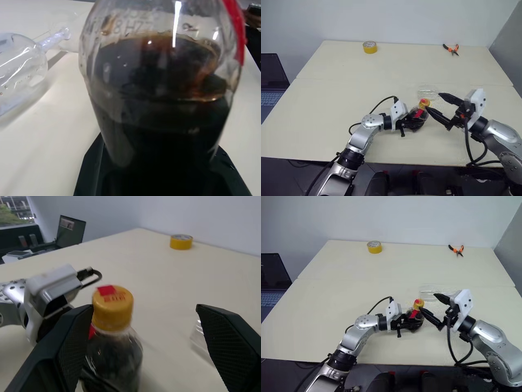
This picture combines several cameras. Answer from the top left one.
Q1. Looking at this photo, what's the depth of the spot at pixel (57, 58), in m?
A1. roughly 0.268 meters

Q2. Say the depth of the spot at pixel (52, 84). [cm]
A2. roughly 23.0 centimeters

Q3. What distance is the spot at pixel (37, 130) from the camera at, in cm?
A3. roughly 17.5 centimeters

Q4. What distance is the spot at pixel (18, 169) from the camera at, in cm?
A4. roughly 14.4 centimeters

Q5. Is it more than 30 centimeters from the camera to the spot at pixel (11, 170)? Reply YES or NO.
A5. NO

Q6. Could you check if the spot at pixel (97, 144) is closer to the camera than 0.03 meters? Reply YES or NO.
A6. NO

